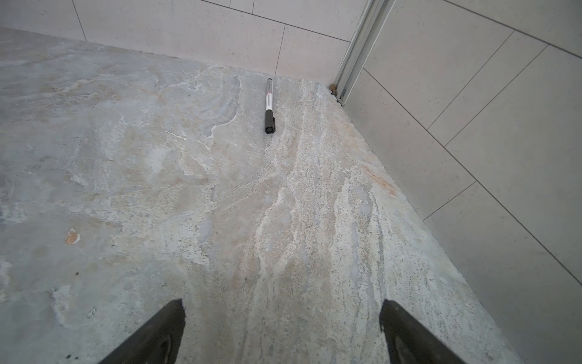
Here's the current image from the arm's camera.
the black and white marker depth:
277 mm
